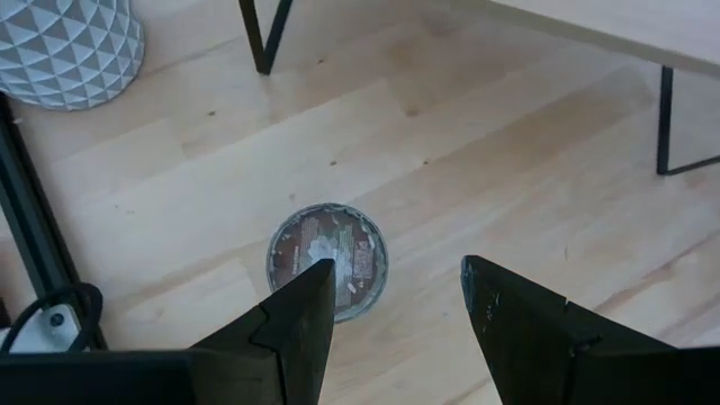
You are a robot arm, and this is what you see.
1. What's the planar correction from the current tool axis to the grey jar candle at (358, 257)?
1 centimeter left, 5 centimeters down
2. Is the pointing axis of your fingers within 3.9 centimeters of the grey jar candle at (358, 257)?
no
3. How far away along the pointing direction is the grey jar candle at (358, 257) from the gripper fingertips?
about 11 centimeters
